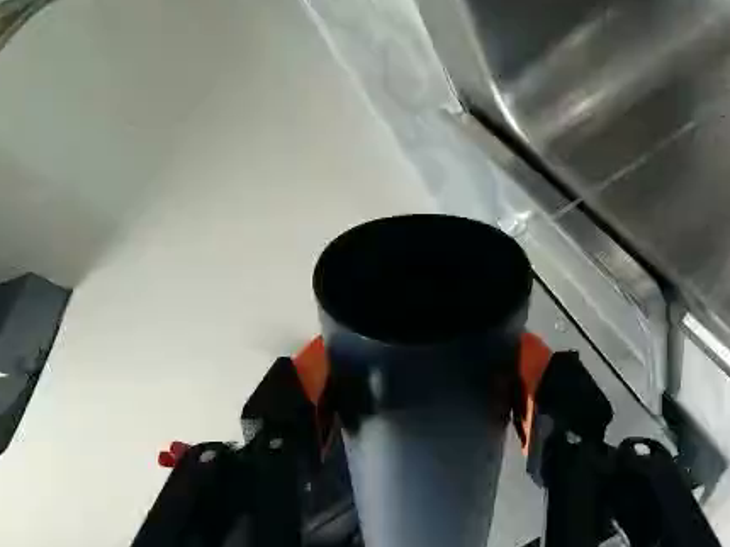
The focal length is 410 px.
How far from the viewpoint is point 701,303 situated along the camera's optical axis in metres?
0.213

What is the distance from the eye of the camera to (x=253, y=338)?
2.265ft

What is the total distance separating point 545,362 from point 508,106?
0.270m

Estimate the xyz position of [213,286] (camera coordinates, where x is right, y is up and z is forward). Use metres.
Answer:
(-0.210, -0.017, 0.603)

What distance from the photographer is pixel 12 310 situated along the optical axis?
0.487 metres

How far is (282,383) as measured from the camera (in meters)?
0.148

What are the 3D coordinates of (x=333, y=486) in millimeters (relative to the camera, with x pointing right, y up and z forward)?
(-41, -286, 560)

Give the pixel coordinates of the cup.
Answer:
(423,479)

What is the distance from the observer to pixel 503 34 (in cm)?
30.3

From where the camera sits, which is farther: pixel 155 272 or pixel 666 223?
pixel 155 272

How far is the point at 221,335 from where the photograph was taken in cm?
66.8

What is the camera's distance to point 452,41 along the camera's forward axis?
13.85 inches

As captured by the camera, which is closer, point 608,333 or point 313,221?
point 608,333

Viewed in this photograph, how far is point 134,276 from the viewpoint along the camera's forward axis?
1.848ft

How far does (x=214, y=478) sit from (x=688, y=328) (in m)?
0.276

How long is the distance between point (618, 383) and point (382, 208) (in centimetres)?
36.7

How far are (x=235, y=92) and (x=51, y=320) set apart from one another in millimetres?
331
